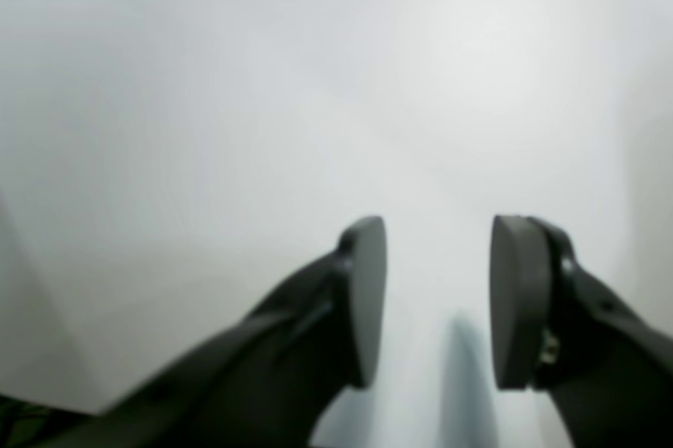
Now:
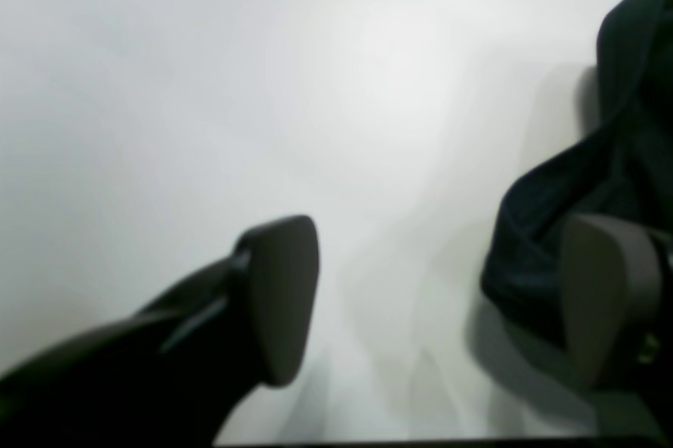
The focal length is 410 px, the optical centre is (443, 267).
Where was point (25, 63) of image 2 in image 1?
[156, 25]
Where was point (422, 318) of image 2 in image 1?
hidden
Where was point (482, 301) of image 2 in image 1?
hidden
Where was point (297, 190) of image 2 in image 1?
[421, 193]
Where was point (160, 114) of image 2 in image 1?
[287, 94]
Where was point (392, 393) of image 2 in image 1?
[493, 424]
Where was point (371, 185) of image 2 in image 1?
[501, 197]
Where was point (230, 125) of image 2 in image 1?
[358, 113]
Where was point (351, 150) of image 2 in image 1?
[485, 155]
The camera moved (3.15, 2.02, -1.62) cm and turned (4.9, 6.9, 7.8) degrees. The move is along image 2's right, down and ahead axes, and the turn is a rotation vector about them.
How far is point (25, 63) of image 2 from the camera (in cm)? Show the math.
Match in image 1: (156, 25)
Lens distortion: too large to triangulate
Depth by eye ≈ 16.3 cm
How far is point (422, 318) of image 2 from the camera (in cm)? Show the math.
Match in image 1: hidden, so can't triangulate
Depth by eye ≈ 17.6 cm
